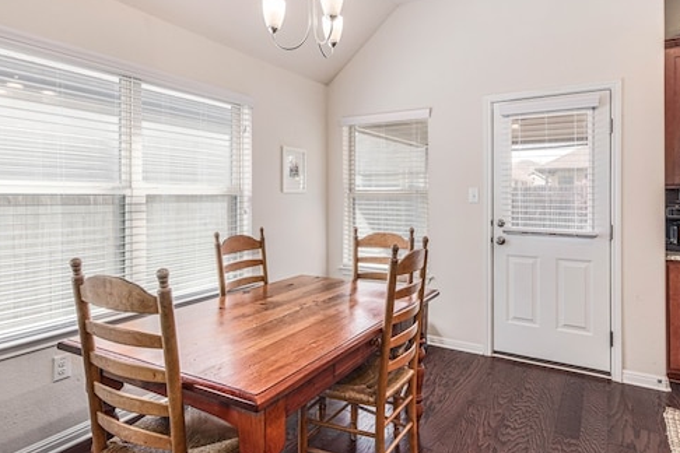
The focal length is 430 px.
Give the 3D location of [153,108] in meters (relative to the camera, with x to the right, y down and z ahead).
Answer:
(-1.19, -0.76, 2.74)

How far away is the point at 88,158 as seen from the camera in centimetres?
241

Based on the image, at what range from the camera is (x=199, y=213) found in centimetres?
311

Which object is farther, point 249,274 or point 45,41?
point 249,274

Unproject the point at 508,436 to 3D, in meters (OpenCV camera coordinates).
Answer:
(0.90, 1.12, 2.35)

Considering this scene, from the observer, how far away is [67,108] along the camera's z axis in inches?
91.1

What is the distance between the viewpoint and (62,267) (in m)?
2.32

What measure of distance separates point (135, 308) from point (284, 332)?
643mm

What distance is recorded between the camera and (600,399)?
2.78 m

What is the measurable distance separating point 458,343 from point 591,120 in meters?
2.00

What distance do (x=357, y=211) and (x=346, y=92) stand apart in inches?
45.8

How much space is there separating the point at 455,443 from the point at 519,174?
2051 mm

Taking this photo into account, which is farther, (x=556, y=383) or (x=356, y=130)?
(x=356, y=130)

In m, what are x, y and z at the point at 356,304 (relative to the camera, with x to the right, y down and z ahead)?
(0.08, 0.39, 2.18)

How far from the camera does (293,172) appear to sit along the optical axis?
152 inches

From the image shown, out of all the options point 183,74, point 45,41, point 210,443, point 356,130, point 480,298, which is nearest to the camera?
point 210,443

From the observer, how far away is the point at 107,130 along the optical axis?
8.20 ft

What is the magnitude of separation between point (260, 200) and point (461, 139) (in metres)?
1.73

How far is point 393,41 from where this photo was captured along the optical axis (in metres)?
3.83

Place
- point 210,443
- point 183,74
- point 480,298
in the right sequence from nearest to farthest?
point 210,443 → point 183,74 → point 480,298

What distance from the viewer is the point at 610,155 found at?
9.90ft

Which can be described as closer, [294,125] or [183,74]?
[183,74]

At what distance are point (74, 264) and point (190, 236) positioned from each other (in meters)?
1.67
